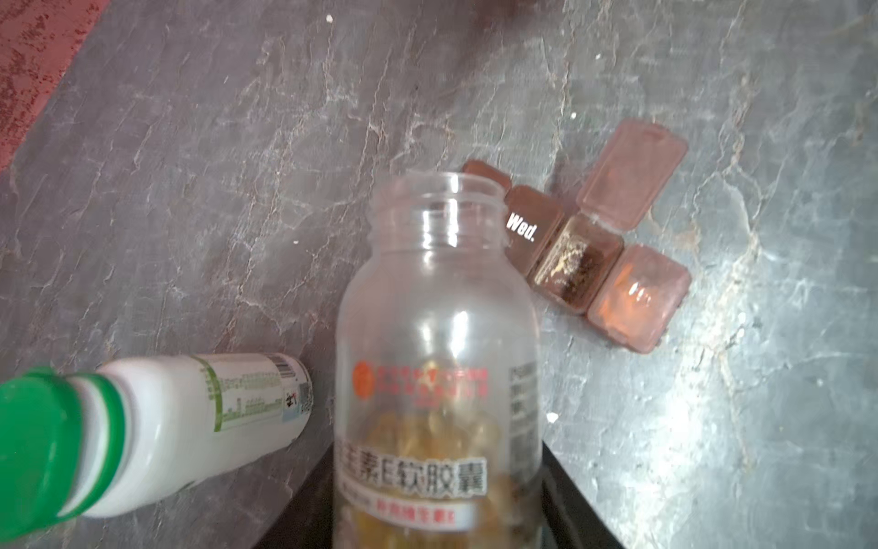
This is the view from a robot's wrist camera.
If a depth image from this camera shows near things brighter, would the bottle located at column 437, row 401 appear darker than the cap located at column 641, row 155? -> no
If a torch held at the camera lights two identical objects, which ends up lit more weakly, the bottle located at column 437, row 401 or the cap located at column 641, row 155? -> the cap
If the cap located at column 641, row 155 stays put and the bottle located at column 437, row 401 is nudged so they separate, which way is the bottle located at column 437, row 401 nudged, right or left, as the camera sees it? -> left
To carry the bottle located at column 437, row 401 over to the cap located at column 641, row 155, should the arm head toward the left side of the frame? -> no
